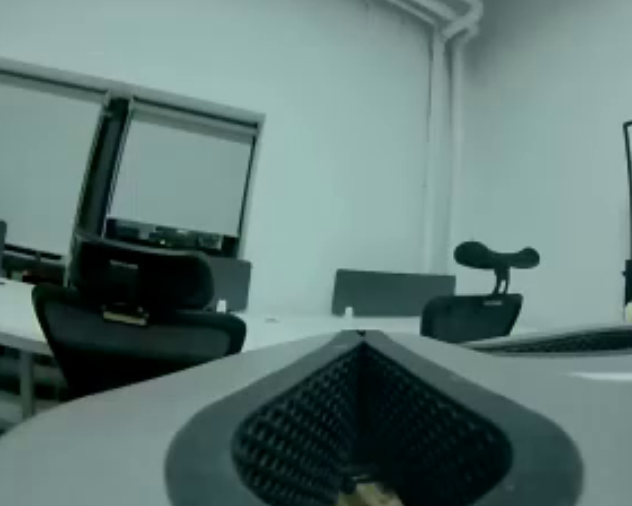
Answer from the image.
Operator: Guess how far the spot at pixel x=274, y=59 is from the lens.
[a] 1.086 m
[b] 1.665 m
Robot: b
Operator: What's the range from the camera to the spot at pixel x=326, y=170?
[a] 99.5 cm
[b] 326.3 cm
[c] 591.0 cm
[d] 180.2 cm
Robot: d
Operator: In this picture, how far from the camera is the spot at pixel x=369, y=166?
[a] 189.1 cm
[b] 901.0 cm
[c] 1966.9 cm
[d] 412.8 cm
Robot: a
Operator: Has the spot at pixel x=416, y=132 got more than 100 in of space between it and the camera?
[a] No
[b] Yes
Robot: a
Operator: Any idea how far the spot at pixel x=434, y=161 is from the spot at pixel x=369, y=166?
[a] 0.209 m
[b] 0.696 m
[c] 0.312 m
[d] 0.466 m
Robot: d
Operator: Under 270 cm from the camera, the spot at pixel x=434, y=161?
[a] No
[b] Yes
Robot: b
